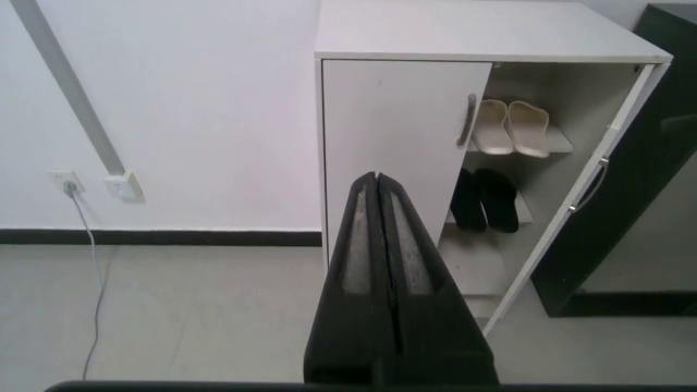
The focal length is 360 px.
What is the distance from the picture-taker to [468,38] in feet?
1.73

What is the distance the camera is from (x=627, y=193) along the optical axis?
0.74m

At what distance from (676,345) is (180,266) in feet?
4.91

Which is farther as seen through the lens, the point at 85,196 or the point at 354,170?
the point at 85,196

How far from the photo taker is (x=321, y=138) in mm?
551

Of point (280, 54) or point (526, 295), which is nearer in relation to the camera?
point (280, 54)

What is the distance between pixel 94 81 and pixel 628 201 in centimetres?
118.0

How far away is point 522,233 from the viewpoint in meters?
0.88

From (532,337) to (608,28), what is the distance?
31.96 inches

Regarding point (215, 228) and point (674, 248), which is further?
point (215, 228)

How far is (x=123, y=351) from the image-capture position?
3.137 feet

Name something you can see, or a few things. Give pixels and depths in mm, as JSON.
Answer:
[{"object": "cabinet", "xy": [478, 26], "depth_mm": 567}]

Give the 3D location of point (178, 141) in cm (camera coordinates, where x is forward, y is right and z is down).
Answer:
(90.9, -42.9, -15.0)

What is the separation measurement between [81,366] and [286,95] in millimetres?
883

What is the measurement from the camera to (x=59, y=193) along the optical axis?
3.383 feet

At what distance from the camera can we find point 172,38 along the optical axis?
2.405ft

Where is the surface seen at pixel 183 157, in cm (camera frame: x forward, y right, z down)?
(94.6, -43.2, -11.3)

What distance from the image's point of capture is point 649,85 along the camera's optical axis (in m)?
0.53
